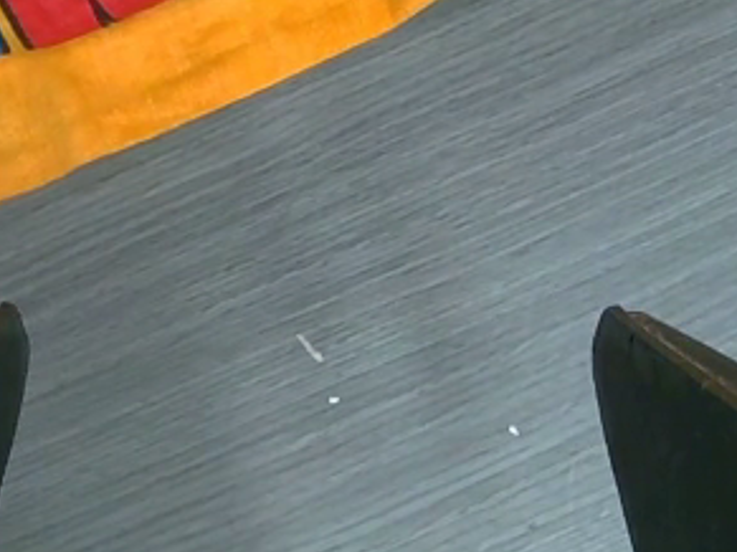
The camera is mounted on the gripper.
### Camera-to-spot at pixel column 353, row 259 range?
Roughly 0.315 m

### Camera-to-spot at pixel column 350, row 259 range?
Roughly 0.315 m

### Camera-to-spot at pixel column 302, row 398 range?
Roughly 0.314 m

